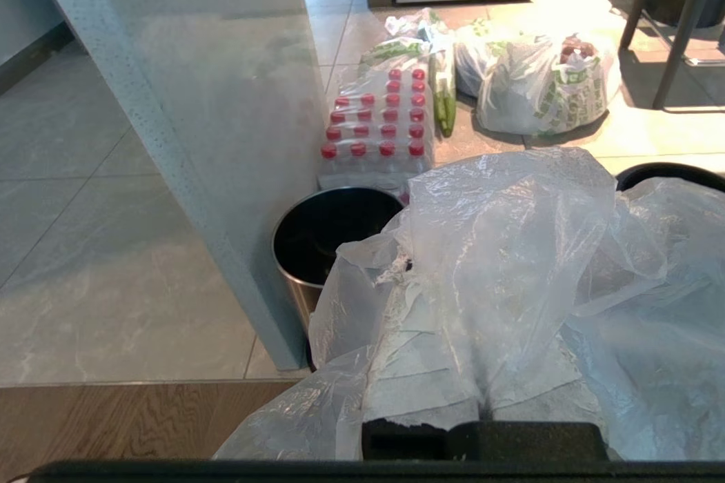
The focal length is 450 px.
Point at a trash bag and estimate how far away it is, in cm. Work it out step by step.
Location: (550, 87)
Edge pixels: (481, 86), (619, 83)
Size in pixels = √((619 - 481)² + (86 - 83)²) = 138 px
Physical size ≈ 38.1 cm
Distance from the camera = focal length · physical size / size in pixels = 450 · 38.1 / 138 = 124.2 cm
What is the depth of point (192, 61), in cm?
48.0
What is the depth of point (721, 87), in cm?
145.6
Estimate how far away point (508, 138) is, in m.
1.296
